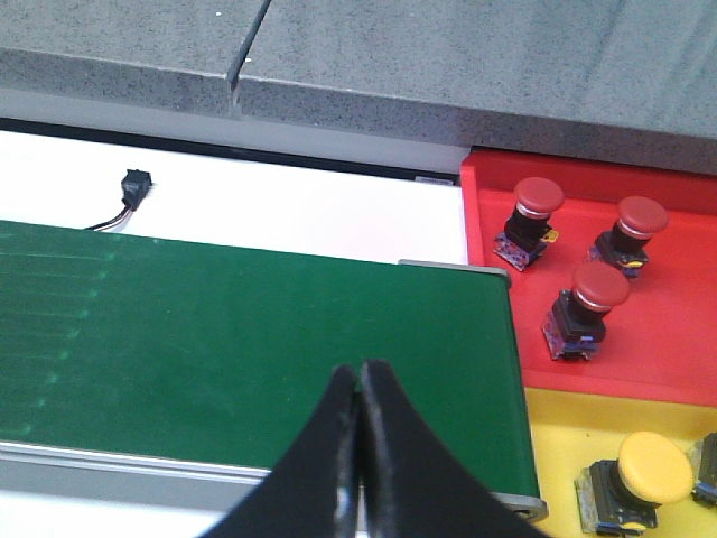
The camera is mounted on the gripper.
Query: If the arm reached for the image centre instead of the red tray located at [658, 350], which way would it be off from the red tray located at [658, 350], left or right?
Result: Left
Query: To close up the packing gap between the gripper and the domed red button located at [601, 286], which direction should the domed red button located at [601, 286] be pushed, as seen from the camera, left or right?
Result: Left
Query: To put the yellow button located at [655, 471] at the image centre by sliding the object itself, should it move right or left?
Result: Left
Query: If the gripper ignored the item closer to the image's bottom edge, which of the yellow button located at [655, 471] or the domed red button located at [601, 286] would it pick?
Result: The domed red button
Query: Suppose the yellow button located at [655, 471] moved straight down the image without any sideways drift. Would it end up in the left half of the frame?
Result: No
